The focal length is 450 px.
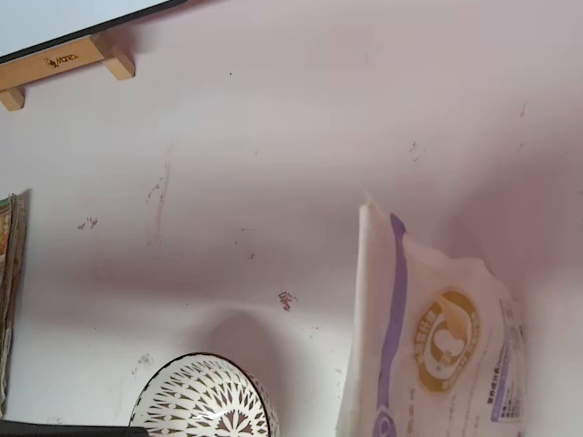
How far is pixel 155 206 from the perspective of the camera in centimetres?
45.7

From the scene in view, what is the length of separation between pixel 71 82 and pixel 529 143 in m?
0.483

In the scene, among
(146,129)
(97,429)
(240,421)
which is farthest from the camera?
(146,129)

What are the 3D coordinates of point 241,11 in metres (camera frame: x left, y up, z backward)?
(0.044, 0.186, -0.477)

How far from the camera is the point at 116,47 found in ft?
1.655

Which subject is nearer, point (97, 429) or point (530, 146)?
point (97, 429)

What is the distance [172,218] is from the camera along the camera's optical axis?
0.444 m

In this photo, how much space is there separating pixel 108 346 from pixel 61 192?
0.559 feet

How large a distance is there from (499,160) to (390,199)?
87 mm

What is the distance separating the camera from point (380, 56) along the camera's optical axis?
1.290 feet

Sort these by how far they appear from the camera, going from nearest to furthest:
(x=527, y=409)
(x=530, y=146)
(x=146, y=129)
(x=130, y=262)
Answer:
(x=527, y=409) < (x=530, y=146) < (x=130, y=262) < (x=146, y=129)

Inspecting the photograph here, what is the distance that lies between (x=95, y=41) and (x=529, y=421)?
47.3 centimetres

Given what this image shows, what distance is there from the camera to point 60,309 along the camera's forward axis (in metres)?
0.473

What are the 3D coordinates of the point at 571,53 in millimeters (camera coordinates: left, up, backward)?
(-211, 115, -320)

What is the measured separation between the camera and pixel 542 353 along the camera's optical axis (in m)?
0.272

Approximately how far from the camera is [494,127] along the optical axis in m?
0.331

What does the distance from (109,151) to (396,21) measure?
1.012ft

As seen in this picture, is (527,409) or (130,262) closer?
(527,409)

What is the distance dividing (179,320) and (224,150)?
149 millimetres

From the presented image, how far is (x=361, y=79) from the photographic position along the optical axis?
395 mm

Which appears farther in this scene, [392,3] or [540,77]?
[392,3]

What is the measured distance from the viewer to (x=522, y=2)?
350 millimetres

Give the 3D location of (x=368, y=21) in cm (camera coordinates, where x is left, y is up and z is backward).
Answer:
(-7.1, 16.0, -40.9)
